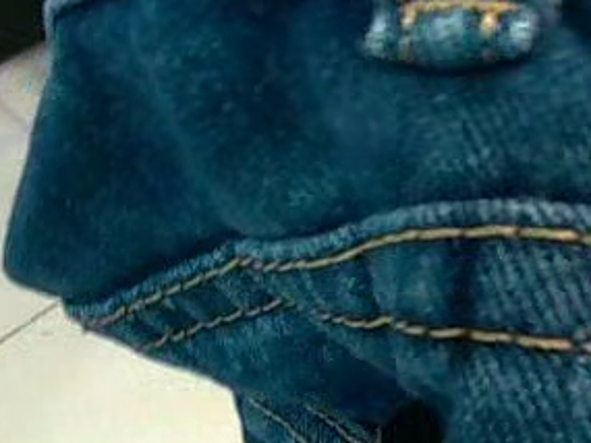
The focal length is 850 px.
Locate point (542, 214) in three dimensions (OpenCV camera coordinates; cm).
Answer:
(1.9, -0.1, 6.5)

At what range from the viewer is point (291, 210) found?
0.082 metres

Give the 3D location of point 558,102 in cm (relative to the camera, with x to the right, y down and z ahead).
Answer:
(2.1, -0.9, 6.6)

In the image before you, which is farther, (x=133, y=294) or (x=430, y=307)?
(x=133, y=294)

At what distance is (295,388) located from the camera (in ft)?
0.346

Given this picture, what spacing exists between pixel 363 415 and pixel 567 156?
5.1cm

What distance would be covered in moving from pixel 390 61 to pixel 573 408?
0.105 feet

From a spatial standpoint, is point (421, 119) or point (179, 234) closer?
point (421, 119)

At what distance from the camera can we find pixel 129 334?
4.34 inches

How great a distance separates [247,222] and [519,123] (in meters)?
0.031

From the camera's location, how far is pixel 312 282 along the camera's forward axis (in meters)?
0.081

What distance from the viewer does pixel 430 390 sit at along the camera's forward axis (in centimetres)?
6.9

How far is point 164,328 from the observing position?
4.24 inches

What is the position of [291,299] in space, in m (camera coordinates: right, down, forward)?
(0.000, 0.008, 0.087)

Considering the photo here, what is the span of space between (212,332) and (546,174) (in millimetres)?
53

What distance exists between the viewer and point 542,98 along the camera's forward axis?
0.066 metres

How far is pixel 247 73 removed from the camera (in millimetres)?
81

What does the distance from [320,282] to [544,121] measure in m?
0.026

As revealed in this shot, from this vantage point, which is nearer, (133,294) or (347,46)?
(347,46)

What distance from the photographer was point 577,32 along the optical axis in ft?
0.223
